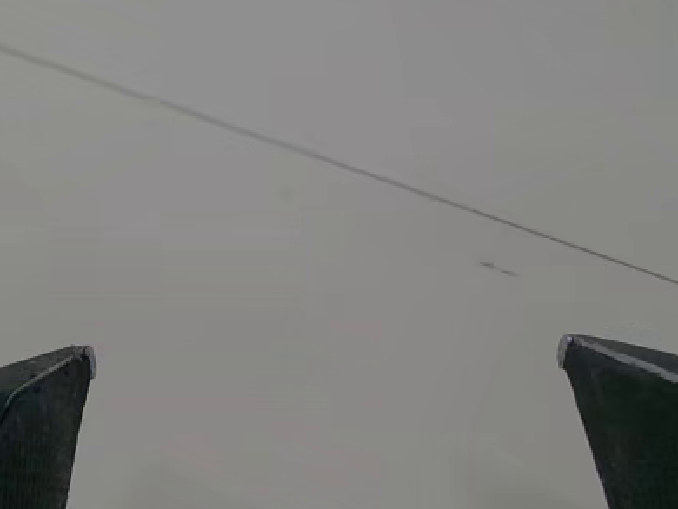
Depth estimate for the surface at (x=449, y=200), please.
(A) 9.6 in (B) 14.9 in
(A) 9.6 in
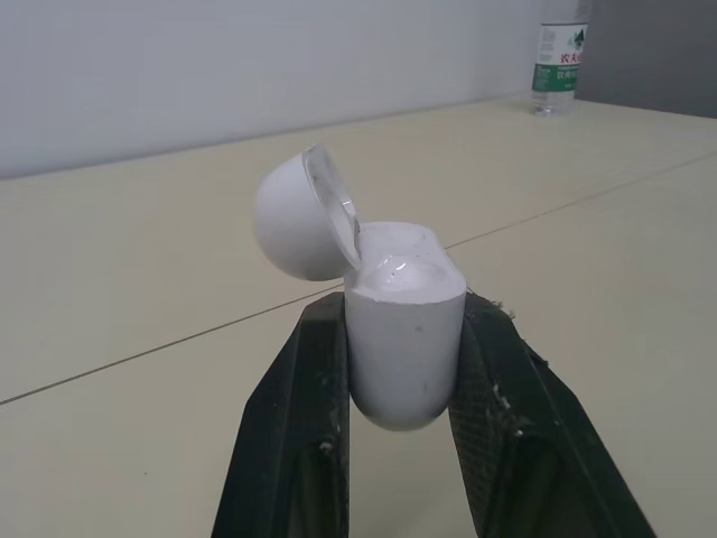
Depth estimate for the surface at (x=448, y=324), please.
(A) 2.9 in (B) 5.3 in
(A) 2.9 in
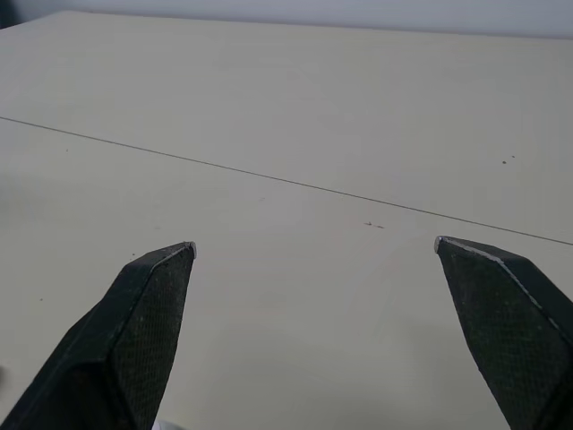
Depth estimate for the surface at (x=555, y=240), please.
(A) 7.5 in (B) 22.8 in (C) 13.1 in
(A) 7.5 in
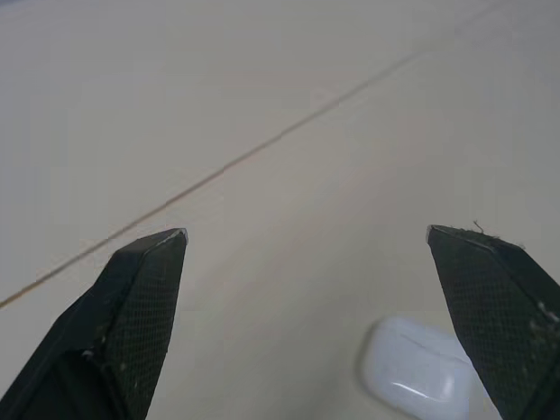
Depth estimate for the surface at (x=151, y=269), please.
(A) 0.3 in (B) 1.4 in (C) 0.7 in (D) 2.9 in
(D) 2.9 in
